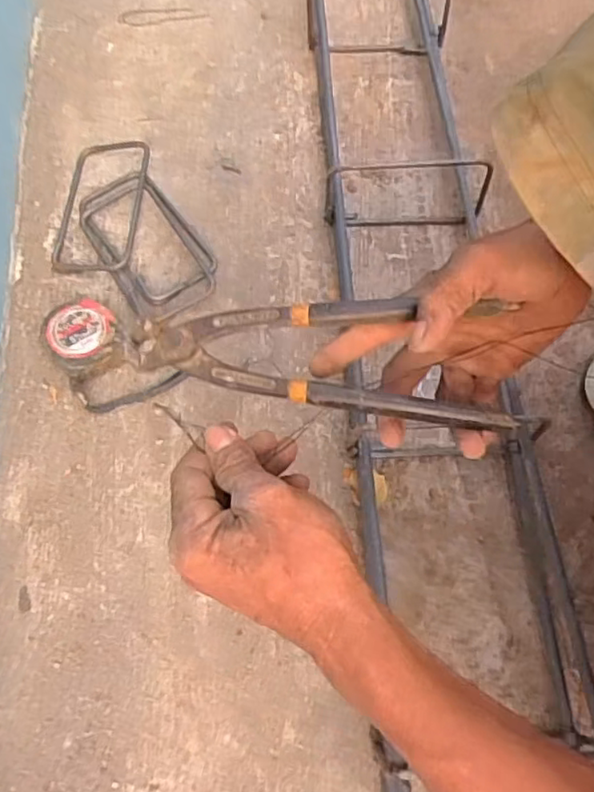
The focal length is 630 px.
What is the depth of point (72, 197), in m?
0.621
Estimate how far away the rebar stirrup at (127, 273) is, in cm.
61.4
